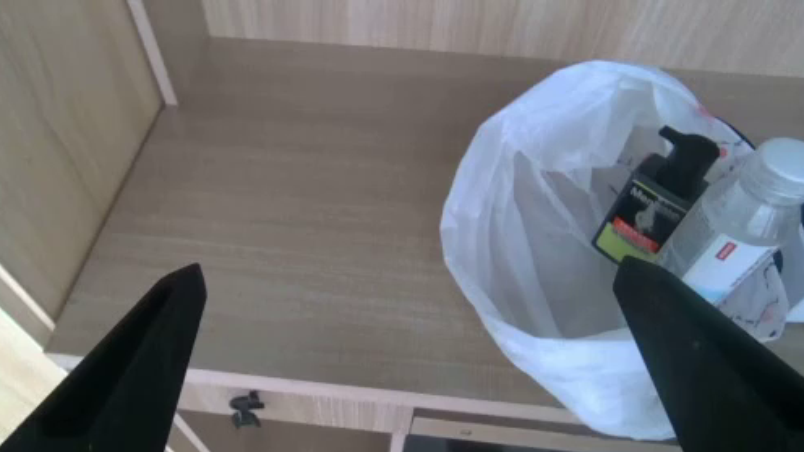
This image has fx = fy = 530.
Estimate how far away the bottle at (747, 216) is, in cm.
31.0
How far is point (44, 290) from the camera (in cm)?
42.7
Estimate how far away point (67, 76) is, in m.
0.425
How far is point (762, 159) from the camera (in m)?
0.300
